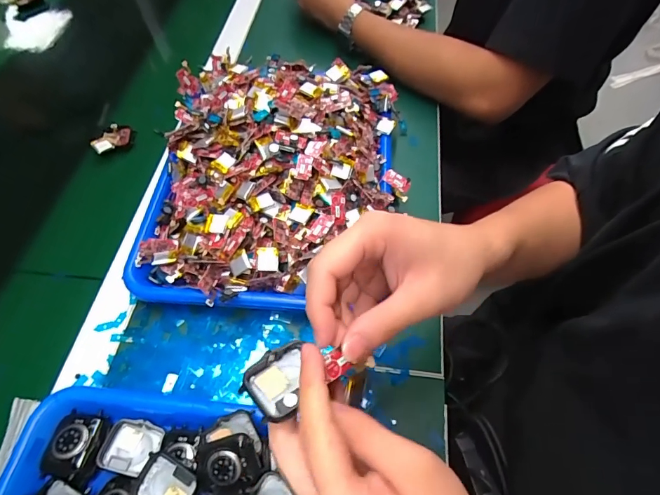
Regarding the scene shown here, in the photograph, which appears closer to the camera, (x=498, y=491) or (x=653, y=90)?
(x=498, y=491)

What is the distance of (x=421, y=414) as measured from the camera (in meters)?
0.336

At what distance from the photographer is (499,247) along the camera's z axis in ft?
0.865

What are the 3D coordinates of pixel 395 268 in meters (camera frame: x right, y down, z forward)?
(0.039, 0.013, 0.232)

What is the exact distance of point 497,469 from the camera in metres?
0.374

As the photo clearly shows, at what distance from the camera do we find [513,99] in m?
0.472

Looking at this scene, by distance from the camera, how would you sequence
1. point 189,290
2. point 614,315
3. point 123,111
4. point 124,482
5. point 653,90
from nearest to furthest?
1. point 614,315
2. point 124,482
3. point 189,290
4. point 123,111
5. point 653,90

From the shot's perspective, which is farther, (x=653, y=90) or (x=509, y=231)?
(x=653, y=90)

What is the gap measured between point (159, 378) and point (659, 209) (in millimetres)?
405

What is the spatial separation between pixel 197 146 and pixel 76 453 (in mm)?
286

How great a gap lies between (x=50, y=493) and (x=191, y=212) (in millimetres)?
243

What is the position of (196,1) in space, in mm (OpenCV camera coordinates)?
(-324, -597, 965)

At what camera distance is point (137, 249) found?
37.7cm

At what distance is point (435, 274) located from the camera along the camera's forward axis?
0.228 m

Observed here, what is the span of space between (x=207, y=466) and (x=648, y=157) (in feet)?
1.286

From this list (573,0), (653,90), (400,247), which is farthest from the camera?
(653,90)

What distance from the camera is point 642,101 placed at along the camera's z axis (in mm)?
1545

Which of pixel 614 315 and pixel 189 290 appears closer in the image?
pixel 614 315

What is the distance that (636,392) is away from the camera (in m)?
0.243

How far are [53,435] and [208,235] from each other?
0.196m

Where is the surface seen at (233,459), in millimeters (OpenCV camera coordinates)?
(-69, 151, 282)

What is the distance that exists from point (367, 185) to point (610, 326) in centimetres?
24.3

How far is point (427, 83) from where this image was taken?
1.684ft
